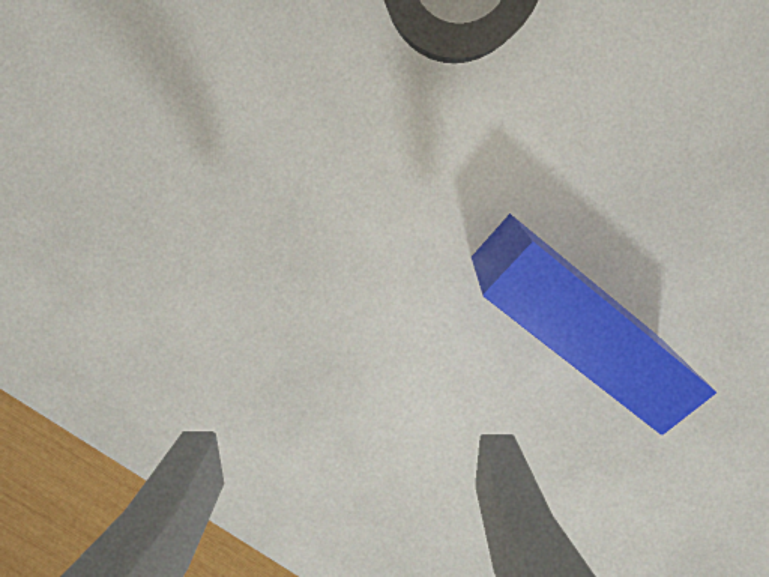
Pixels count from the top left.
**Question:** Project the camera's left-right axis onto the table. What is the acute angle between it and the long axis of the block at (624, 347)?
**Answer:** 38°.

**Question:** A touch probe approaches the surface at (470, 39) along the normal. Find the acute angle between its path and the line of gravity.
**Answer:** 0°.

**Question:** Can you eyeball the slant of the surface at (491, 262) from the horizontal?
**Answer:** 90°.

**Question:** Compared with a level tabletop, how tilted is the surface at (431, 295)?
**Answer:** 0°.

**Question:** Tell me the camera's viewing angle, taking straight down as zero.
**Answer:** 21°.

